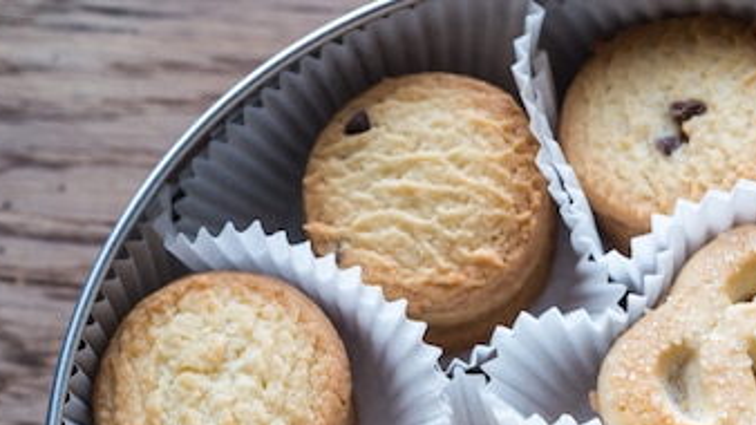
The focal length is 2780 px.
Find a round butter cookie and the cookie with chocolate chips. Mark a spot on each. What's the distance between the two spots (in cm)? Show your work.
Round butter cookie: pixel (435, 202), depth ≈ 48.4 cm
Cookie with chocolate chips: pixel (681, 117), depth ≈ 48.7 cm
Gap across the image ≈ 4.6 cm
Depth gap = 48.7 - 48.4 = 0.3 cm
Straight-line distance = √(gap across the image² + depth gap²) = √(4.6² + 0.3²) = 4.6 cm
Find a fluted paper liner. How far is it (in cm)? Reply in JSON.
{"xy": [660, 258], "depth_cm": 46.8}
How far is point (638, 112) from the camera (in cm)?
48.9
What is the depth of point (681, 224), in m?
0.469
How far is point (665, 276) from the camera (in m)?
0.470
